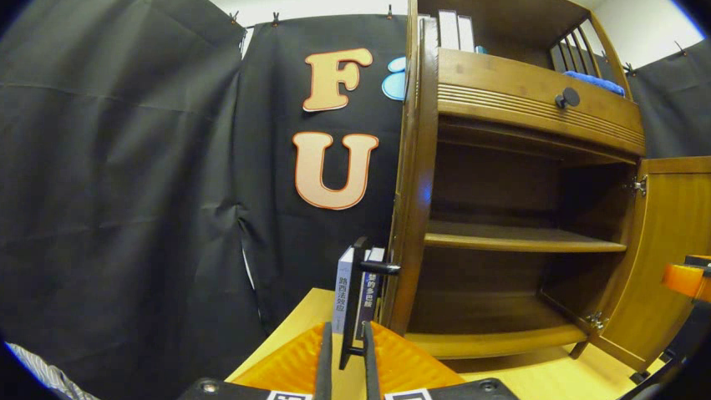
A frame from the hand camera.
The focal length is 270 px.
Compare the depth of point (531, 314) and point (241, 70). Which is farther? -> point (241, 70)
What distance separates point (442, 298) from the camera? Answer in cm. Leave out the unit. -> 78
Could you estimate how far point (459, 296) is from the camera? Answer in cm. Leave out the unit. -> 78
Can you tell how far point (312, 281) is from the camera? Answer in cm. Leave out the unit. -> 106
